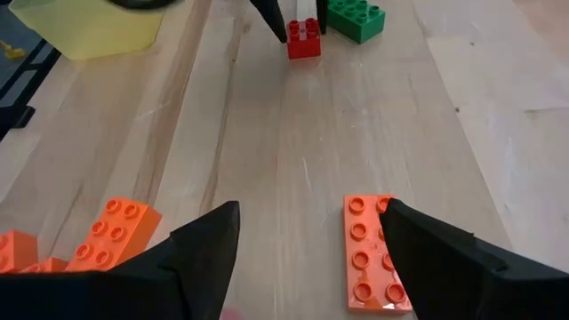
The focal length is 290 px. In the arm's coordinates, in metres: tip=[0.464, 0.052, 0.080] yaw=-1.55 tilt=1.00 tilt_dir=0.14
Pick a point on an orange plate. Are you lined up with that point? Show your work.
Orange plate: pixel (378, 253)
Going straight down, the gripper lands at: (326, 270)
Offset right in the picture ≈ 0.029 m
Offset up in the picture ≈ 0.002 m
Picture right, in the arm's axes = (cos(yaw), sin(yaw)) = (cos(-1.55), sin(-1.55)) = (0.021, -1.000)
Picture up, in the arm's axes = (-sin(yaw), cos(yaw)) = (1.000, 0.021)
Move = offset right × picture right + offset up × picture up = 0.029 × (0.021, -1.000) + 0.002 × (1.000, 0.021) = (0.003, -0.029) m
Target = tip + move = (0.464, 0.052) + (0.003, -0.029) = (0.467, 0.023) m
Length of the move = √(0.003² + (-0.029)²) = 0.029 m
Lined up (within 0.02 m)? 0.029 ≥ 0.02, so no
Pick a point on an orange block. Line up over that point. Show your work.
Orange block: pixel (116, 232)
Going straight down, the gripper lands at: (326, 270)
Offset right in the picture ≈ -0.133 m
Offset up in the picture ≈ 0.022 m
Picture right, in the arm's axes = (cos(yaw), sin(yaw)) = (cos(-1.55), sin(-1.55)) = (0.021, -1.000)
Picture up, in the arm's axes = (-sin(yaw), cos(yaw)) = (1.000, 0.021)
Move = offset right × picture right + offset up × picture up = -0.133 × (0.021, -1.000) + 0.022 × (1.000, 0.021) = (0.019, 0.133) m
Target = tip + move = (0.464, 0.052) + (0.019, 0.133) = (0.483, 0.185) m
Length of the move = √(0.019² + 0.133²) = 0.134 m
Lined up already (within 0.02 m)? 0.134 ≥ 0.02, so no
